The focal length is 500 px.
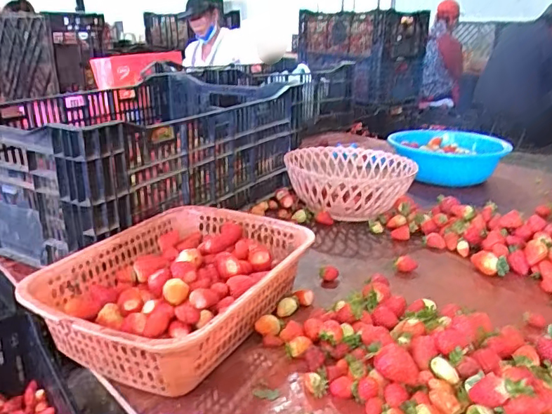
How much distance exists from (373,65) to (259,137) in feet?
5.520

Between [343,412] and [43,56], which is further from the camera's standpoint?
[43,56]

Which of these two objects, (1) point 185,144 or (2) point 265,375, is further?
(1) point 185,144

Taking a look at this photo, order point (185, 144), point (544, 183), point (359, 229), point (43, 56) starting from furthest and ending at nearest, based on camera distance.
point (43, 56) > point (544, 183) > point (359, 229) > point (185, 144)

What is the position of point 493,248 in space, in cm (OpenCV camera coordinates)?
(34.1, 6.6, 78.6)

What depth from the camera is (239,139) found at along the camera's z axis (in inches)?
36.68

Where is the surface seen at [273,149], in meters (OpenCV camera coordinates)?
(-0.005, -0.123, 1.060)

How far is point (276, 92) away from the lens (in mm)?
1051

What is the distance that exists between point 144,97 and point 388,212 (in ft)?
2.084

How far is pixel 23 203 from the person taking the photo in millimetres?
758

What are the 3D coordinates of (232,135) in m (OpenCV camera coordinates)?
(-0.080, -0.131, 0.909)

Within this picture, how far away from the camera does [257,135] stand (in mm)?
987

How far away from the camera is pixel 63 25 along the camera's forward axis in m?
1.836

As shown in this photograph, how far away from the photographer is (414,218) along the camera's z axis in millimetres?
925

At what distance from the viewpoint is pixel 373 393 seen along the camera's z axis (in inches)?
19.40

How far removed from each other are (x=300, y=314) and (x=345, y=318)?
2.85 inches

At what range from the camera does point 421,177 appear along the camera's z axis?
3.979 ft

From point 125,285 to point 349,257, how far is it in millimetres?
363

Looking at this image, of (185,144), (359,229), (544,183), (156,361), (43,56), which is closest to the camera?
(156,361)

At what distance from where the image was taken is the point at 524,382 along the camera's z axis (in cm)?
44.4

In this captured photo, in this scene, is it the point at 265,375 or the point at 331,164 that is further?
the point at 331,164

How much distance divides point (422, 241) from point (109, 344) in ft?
1.841

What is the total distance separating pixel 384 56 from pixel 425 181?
148.0cm
